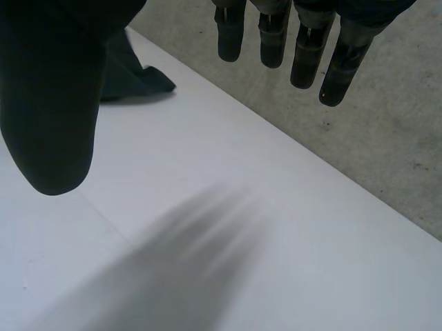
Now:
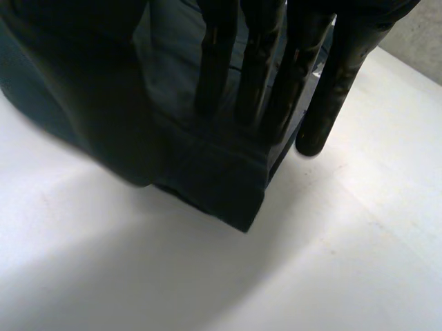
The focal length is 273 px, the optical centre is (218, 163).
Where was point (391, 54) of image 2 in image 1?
[275, 125]
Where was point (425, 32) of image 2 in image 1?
[297, 111]
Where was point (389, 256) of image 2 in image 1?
out of view
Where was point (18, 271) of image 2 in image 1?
out of view
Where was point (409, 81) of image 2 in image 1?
[289, 153]
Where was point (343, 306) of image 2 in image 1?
out of view
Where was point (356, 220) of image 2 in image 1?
out of view
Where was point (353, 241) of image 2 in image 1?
out of view
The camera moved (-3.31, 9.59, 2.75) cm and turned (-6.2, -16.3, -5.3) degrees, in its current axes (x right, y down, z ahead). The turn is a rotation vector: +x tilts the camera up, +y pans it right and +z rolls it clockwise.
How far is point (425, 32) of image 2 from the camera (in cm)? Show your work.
In image 1: (297, 111)
Lens distortion: small
With the camera's turn undone = (297, 111) rotated by (6.2, 16.3, 5.3) degrees = (402, 83)
Shift in y = 83 - 32 = 51 px
Pixels from centre = 83 - 163 = -80 px
Depth = (focal length · move down - pixels from centre · move ahead) / shift = (273 · 9.59 - (-80) · 2.75) / 51 = (2618.07 - (-220)) / 51 = 2838.07 / 51 = 55.6 cm
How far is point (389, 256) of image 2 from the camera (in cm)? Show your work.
In image 1: out of view, so can't triangulate
Depth by eye ≈ 15.1 cm
